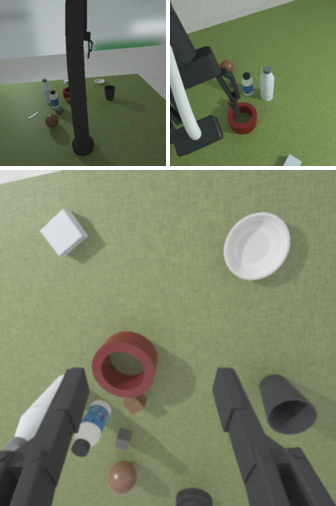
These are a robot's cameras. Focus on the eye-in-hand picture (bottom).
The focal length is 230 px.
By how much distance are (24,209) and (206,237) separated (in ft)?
0.917

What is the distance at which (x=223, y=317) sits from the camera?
0.380 metres

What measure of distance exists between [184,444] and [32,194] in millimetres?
533

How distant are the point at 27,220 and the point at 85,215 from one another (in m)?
0.095

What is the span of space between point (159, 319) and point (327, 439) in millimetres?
408

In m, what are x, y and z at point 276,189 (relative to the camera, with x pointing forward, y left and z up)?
(0.306, -0.142, 0.194)

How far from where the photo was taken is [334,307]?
0.360 meters

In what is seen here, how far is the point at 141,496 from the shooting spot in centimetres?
58.9

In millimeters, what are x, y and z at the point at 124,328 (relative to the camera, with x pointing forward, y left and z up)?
(401, 78, 17)

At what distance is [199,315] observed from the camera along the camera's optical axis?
38.1 cm

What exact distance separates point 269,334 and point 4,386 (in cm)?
54.6

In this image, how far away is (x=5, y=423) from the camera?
52.5 centimetres

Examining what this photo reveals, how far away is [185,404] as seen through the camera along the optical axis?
0.458m

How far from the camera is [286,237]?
31.1 cm

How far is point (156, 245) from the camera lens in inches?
13.52

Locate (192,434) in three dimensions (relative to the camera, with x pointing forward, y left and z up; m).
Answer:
(0.488, -0.052, -0.207)

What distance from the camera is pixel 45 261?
365mm
